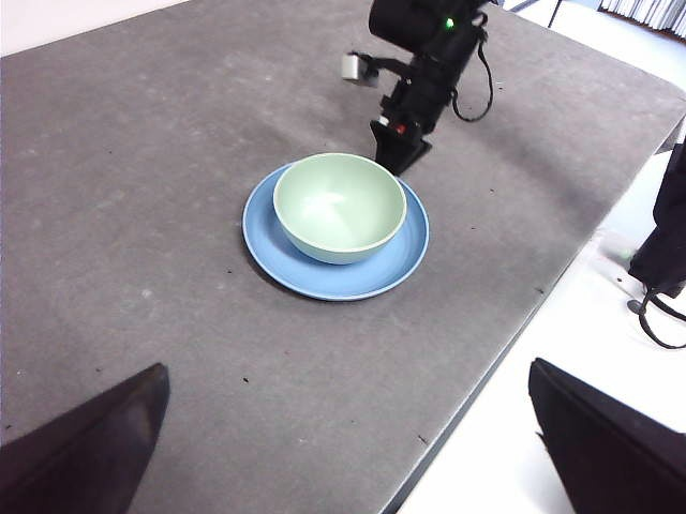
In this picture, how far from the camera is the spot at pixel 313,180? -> 54.5 centimetres.
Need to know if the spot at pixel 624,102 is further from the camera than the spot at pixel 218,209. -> Yep.
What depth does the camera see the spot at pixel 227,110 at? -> 67.8 centimetres.
